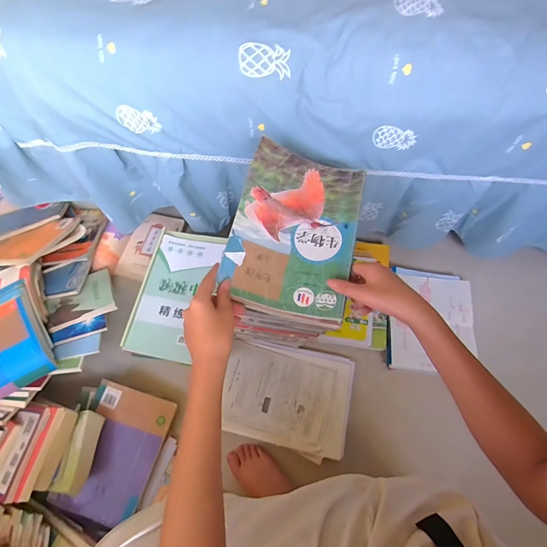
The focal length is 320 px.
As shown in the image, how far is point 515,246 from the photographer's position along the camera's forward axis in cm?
84.4

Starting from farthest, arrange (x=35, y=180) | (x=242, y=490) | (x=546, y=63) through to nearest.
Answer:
(x=35, y=180) > (x=242, y=490) > (x=546, y=63)

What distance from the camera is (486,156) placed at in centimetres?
55.0

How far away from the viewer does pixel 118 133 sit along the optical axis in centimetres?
57.4

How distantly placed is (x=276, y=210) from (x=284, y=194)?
3.3 centimetres

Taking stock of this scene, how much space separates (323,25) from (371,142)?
0.187m

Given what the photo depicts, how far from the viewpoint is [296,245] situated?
1.604ft

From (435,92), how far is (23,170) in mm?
920

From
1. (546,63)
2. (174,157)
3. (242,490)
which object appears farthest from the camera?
(242,490)

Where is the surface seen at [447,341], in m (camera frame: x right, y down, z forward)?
(0.204, 0.079, 0.377)

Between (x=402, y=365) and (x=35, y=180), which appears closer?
(x=402, y=365)

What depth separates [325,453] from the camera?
0.693 metres

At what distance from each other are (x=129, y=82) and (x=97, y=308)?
497 millimetres

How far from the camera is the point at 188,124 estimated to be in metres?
0.550

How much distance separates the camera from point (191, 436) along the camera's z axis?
31.7 cm

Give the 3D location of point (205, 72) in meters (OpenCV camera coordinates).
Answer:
(-0.102, -0.303, 0.487)

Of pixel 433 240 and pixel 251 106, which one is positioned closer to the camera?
pixel 251 106

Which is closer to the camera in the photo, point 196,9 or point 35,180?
point 196,9

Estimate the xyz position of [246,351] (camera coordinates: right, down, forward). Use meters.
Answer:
(-0.064, 0.188, 0.782)

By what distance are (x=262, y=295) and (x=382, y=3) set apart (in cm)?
47.3

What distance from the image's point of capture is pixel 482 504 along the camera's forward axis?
0.681 metres

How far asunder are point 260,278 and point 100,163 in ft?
1.469

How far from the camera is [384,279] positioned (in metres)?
0.402
